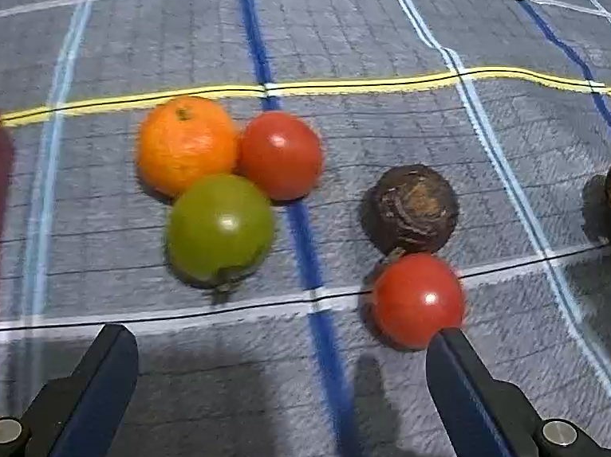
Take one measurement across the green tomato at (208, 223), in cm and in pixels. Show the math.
Real size ≈ 3.3 cm
Endpoints: (183, 193), (251, 272)
Size in the image = √((251 - 183)² + (272 - 193)²) = 104 px
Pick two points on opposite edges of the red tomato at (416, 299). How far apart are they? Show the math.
Real size ≈ 3.1 cm
Endpoints: (375, 326), (456, 274)
Size in the image = √((456 - 375)² + (326 - 274)²) = 96 px
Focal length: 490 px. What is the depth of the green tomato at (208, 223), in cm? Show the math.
Distance = focal length × real size / size in the image = 490 × 3.3 / 104 = 15.5 cm
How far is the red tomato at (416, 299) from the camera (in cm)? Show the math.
Distance = focal length × real size / size in the image = 490 × 3.1 / 96 = 15.8 cm
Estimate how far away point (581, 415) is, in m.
0.144
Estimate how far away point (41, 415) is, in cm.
7.4
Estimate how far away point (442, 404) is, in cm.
9.9
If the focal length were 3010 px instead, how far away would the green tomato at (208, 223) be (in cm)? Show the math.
Distance = focal length × real size / size in the image = 3010 × 3.3 / 104 = 95.5 cm
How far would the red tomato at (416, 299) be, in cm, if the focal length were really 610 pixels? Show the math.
Distance = focal length × real size / size in the image = 610 × 3.1 / 96 = 19.7 cm
